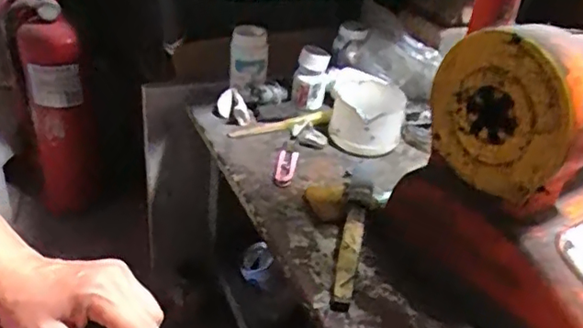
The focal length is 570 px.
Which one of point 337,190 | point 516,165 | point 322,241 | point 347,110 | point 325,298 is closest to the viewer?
point 516,165

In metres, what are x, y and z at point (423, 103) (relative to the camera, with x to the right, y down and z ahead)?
(0.175, -0.081, 0.759)

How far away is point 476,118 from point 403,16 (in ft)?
1.285

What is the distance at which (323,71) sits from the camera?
76.8 cm

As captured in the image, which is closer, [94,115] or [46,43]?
[46,43]

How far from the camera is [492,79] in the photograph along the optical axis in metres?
0.472

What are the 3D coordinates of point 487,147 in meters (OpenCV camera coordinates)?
(0.162, -0.013, 0.472)

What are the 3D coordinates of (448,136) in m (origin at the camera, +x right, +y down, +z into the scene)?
(0.140, -0.025, 0.510)

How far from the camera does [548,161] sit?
425 millimetres

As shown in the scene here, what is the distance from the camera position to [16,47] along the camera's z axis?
1039 mm

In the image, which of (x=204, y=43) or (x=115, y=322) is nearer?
(x=115, y=322)

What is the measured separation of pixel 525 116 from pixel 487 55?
7.6 cm

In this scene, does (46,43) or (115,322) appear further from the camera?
(46,43)

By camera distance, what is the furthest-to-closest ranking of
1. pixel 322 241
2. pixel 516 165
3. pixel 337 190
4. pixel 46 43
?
1. pixel 46 43
2. pixel 337 190
3. pixel 322 241
4. pixel 516 165

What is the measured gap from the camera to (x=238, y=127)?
0.731m

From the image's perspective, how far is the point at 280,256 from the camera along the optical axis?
545mm

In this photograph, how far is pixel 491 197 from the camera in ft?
1.568

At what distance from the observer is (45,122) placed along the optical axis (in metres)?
1.074

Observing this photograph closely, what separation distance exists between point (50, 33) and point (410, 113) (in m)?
0.638

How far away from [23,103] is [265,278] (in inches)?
23.83

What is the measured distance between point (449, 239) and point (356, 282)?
0.316 ft

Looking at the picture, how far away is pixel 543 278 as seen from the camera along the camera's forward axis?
455 mm

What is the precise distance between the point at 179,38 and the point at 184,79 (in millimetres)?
68
